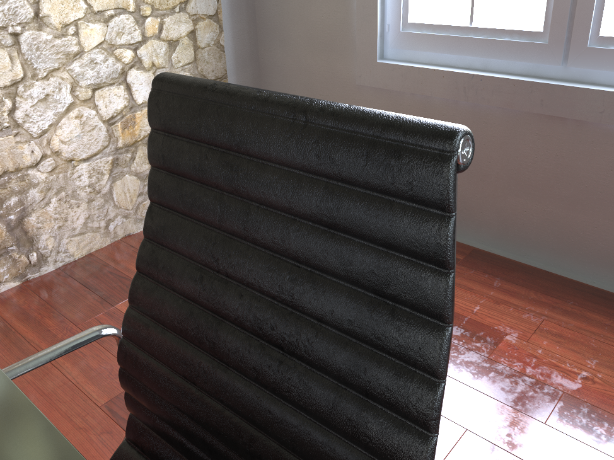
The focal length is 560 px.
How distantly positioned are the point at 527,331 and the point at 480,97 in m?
0.87

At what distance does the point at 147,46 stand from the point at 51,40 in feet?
1.30

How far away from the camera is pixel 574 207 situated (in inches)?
79.1

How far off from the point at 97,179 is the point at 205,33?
812mm

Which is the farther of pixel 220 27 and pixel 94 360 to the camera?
pixel 220 27

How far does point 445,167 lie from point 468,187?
190cm

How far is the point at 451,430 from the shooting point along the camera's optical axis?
1477 mm

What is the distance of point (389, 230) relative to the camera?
0.51 m

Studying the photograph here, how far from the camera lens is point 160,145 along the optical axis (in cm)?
70

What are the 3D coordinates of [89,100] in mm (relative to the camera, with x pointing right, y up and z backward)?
(-853, 507, -2164)

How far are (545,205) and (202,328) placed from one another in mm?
1734

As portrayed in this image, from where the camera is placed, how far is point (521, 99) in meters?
1.98

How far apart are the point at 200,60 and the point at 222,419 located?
82.8 inches

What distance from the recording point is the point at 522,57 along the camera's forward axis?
6.53 ft

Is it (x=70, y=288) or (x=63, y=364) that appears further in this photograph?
(x=70, y=288)

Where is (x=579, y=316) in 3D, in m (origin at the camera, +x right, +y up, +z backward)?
(0.90, -0.29, -1.87)

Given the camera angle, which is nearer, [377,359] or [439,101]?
[377,359]

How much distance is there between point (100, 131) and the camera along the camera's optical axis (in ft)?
7.35

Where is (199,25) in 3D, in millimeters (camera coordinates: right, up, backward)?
(-478, 909, -2437)

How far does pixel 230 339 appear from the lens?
670mm

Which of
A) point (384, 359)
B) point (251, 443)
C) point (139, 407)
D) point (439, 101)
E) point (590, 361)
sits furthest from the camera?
point (439, 101)

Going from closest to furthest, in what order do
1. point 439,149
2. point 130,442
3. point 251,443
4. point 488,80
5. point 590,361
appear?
point 439,149, point 251,443, point 130,442, point 590,361, point 488,80

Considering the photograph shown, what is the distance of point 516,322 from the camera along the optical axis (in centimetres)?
185
